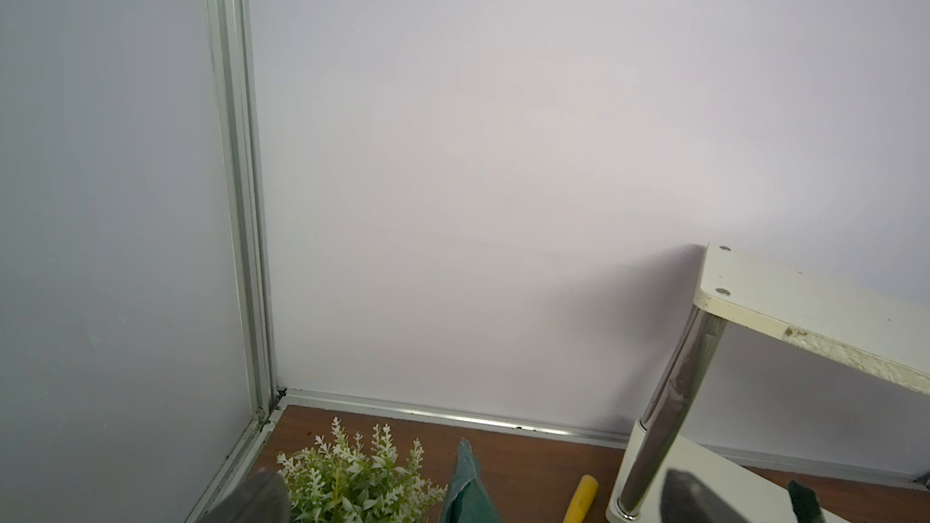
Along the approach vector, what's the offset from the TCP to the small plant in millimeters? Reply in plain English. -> The small plant is 128mm ahead.
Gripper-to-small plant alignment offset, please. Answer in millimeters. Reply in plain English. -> Shift 83mm left and 217mm down.
